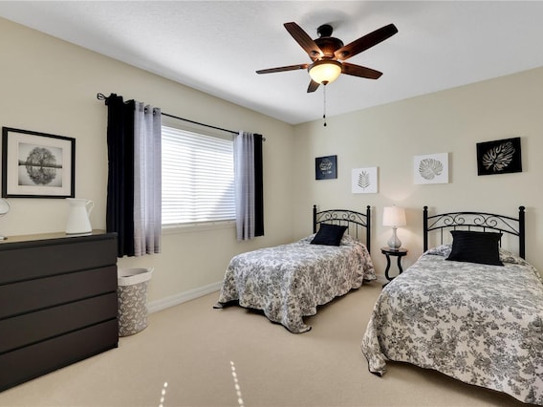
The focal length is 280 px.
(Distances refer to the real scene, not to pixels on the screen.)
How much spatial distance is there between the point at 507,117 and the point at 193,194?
3929mm

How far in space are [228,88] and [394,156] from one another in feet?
8.22

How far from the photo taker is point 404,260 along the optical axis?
12.7 feet

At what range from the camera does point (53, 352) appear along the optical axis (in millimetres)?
2131

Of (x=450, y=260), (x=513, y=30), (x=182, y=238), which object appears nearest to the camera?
(x=513, y=30)

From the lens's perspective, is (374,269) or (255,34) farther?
(374,269)

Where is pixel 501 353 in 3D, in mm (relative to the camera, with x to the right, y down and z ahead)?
(1450, 949, 1689)

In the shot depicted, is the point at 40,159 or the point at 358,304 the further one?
the point at 358,304

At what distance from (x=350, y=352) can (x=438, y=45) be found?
2.87 meters

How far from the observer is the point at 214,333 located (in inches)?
105

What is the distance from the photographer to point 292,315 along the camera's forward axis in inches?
106

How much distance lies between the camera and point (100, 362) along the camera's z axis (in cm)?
224

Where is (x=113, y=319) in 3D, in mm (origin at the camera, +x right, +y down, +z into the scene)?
(-1348, 993, 2444)

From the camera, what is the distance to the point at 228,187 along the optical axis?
4154 mm

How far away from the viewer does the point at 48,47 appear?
100 inches

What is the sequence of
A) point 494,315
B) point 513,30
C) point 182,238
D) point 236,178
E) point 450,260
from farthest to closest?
point 236,178
point 182,238
point 450,260
point 513,30
point 494,315

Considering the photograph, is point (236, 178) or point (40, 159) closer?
point (40, 159)

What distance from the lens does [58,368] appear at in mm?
2155

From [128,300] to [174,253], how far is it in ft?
2.89

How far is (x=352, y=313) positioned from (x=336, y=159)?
254 centimetres

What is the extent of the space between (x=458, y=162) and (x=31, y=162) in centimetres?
456

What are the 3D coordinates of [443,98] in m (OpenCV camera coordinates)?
(2.27, -1.39, 3.58)

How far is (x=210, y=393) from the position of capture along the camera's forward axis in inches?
72.9
